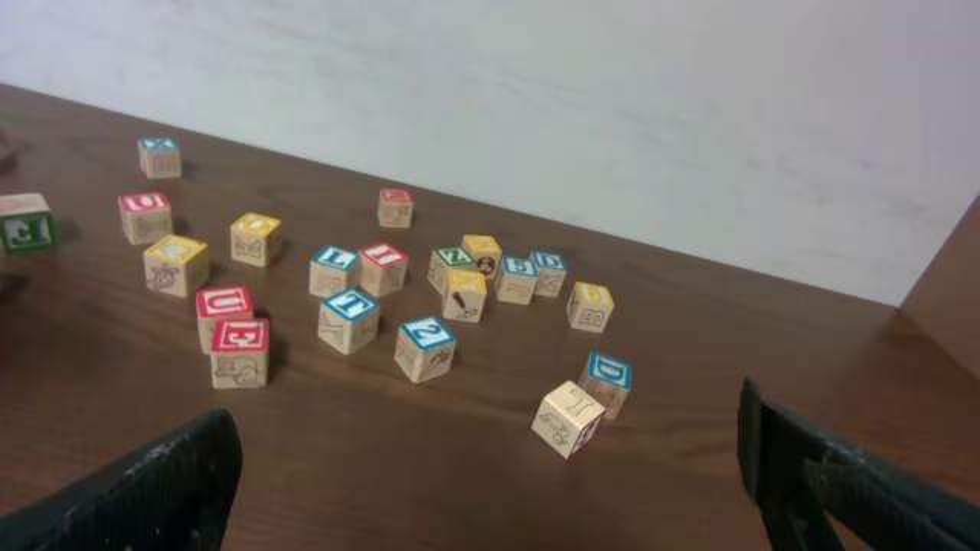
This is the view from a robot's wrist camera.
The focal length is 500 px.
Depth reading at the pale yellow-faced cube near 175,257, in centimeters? Around 34.1 cm.
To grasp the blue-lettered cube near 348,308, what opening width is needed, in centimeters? Around 3.8 cm.
